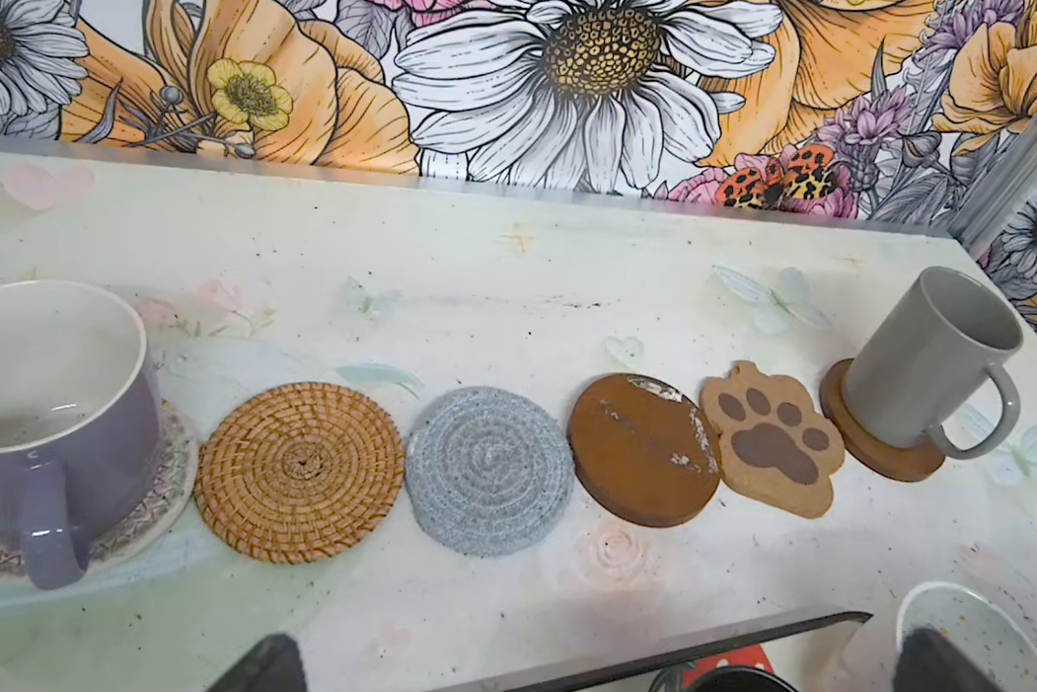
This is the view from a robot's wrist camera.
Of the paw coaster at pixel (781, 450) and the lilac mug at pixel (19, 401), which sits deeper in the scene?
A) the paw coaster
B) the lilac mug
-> A) the paw coaster
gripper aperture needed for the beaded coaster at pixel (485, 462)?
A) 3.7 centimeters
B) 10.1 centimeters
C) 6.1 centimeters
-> B) 10.1 centimeters
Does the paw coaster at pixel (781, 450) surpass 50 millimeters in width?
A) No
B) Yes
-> B) Yes
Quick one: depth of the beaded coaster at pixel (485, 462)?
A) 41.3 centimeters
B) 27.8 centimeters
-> A) 41.3 centimeters
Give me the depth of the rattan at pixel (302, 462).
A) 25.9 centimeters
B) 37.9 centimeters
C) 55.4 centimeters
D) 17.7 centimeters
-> B) 37.9 centimeters
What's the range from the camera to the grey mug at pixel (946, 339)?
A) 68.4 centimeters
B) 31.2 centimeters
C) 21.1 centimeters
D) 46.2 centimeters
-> D) 46.2 centimeters
